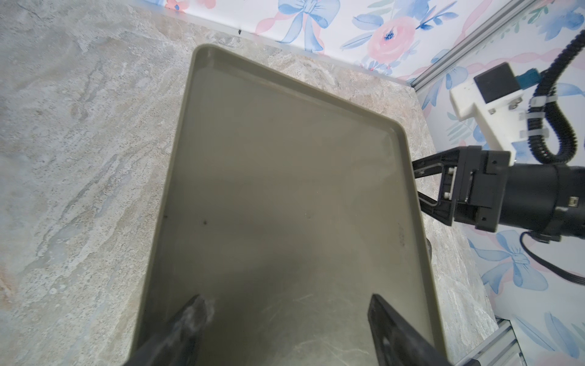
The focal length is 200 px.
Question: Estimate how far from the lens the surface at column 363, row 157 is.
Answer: ~0.180 metres

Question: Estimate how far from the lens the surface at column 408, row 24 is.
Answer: ~0.528 metres

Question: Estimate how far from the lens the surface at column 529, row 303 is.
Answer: ~0.523 metres

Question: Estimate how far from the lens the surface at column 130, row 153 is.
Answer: ~0.282 metres

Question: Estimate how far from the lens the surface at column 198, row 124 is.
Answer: ~0.124 metres

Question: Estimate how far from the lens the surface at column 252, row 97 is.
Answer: ~0.147 metres

